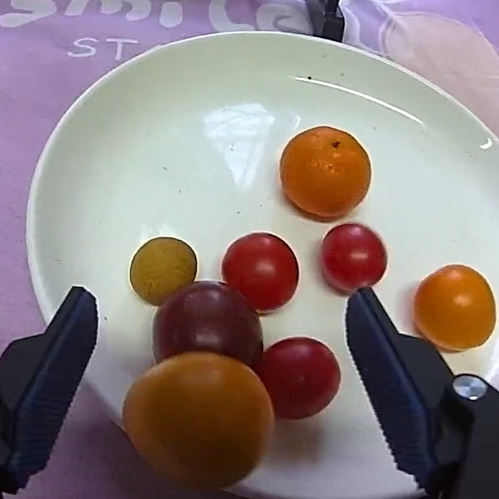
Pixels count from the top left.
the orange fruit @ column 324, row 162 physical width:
0.04 m.
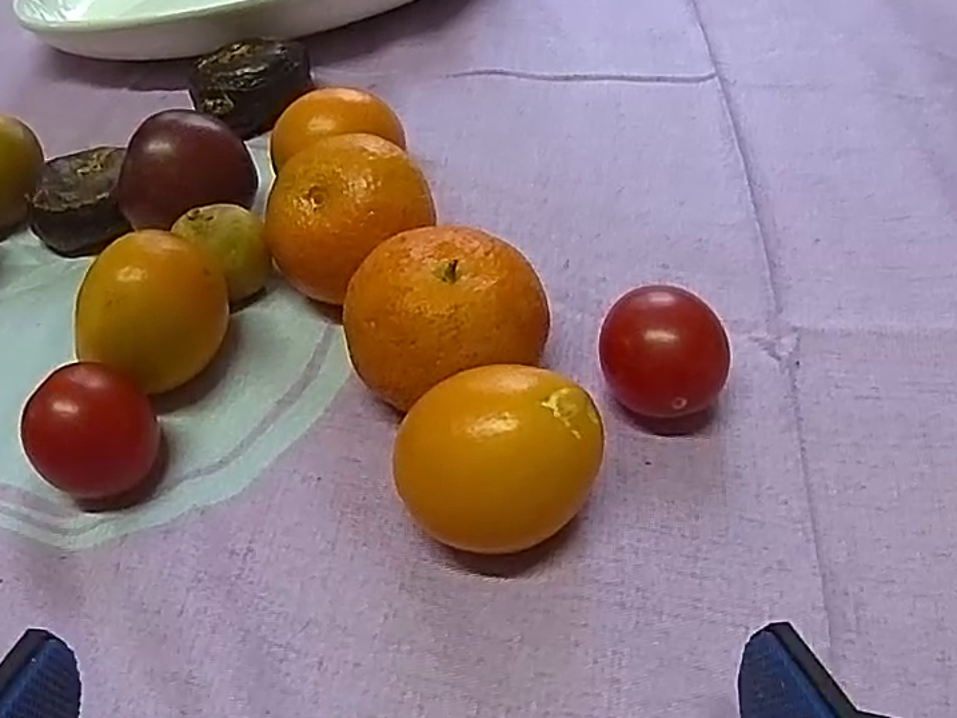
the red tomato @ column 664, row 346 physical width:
0.03 m.
